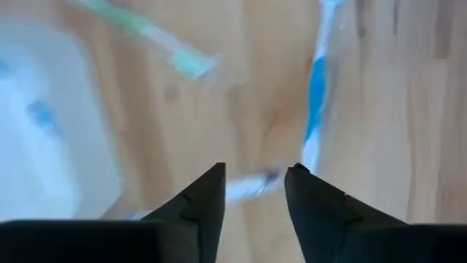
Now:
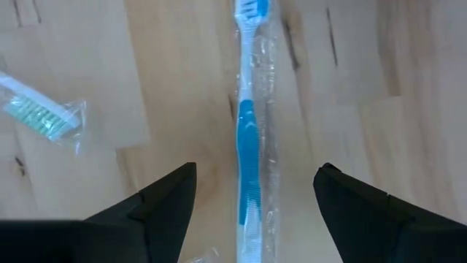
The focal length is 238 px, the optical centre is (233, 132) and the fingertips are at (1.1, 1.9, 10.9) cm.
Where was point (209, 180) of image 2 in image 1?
[287, 113]
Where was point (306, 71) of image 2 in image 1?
[369, 38]
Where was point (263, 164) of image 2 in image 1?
[325, 106]
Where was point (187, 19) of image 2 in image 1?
out of view
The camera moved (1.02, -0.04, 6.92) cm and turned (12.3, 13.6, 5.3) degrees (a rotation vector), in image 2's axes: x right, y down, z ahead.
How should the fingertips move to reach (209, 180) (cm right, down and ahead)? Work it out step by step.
Match in image 1: (287, 113)
Lens distortion: small
With the camera's turn undone = (287, 113) rotated by (-12.3, -13.6, -5.3) degrees = (230, 162)
Shift in x = 230 − 209 = 21 px
Pixels from centre = 230 − 233 = -3 px
Depth = (focal length × move right − pixels from centre × move ahead) / shift = (238 × 1.02 − (-3) × 6.92) / 21 = (242.76 − (-20.76)) / 21 = 263.52 / 21 = 12.5 cm
Right of the camera = (x − centre x) × depth / focal length = (209 − 233) × 12.5 / 238 = -1.3 cm
Down from the camera = (y − centre y) × depth / focal length = (180 − 132) × 12.5 / 238 = 2.5 cm
Offset = (right, down, depth) − fingertips = (-1.3, 2.5, 12.5) − (1.1, 1.9, 10.9) = (-2.4, 0.6, 1.6) cm
Between the fingers? maybe
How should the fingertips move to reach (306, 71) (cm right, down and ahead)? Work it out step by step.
Match in image 1: (369, 38)
Lens distortion: small, but the point shifts too little to triangulate reliably
Estimated depth ≈ 12.0 cm
Right of the camera = (x − centre x) × depth / focal length = (306 − 233) × 12.0 / 238 = 3.7 cm
Down from the camera = (y − centre y) × depth / focal length = (71 − 132) × 12.0 / 238 = -3.1 cm
Offset = (right, down, depth) − fingertips = (3.7, -3.1, 12.0) − (1.1, 1.9, 10.9) = (2.6, -5.0, 1.1) cm
Between the fingers? no
